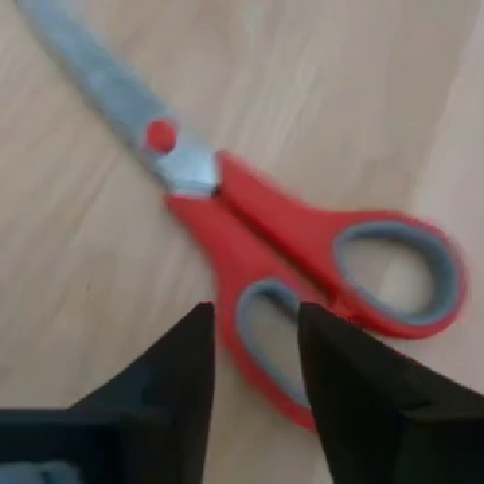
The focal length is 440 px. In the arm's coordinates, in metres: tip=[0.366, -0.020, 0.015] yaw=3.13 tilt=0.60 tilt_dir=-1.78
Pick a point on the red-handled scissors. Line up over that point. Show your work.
Red-handled scissors: at (248, 222)
Where the gripper would land: (242, 323)
Offset right in the image ~ 0.003 m
Offset up in the image ~ 0.031 m
Image right, in the arm's axes = (cos(yaw), sin(yaw)) = (cos(3.13), sin(3.13)) = (-1.000, 0.012)
Image up, in the arm's axes = (-sin(yaw), cos(yaw)) = (-0.012, -1.000)
Move = offset right * image right + offset up * image up = 0.003 * (-1.000, 0.012) + 0.031 * (-0.012, -1.000) = (-0.003, -0.031) m
New position = tip + move = (0.366, -0.020) + (-0.003, -0.031) = (0.363, -0.051) m
Distance to move = sqrt((-0.003)**2 + (-0.031)**2) = 0.031 m
Lined up before moving (within 0.02 m)? 0.031 >= 0.02, so no
